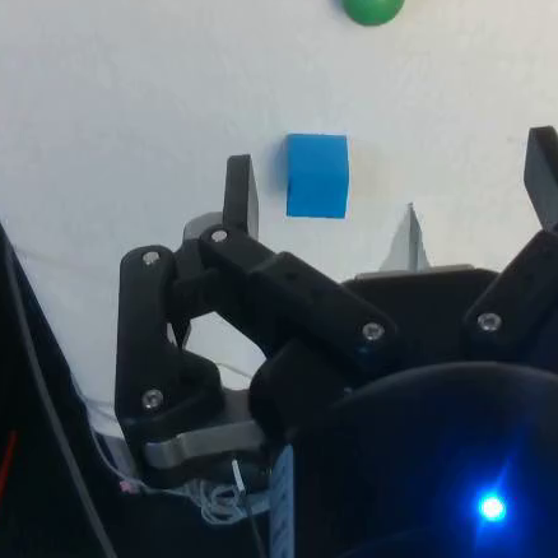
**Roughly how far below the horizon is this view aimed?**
43°

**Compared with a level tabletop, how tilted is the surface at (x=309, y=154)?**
89°

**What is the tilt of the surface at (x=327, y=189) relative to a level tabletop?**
1°

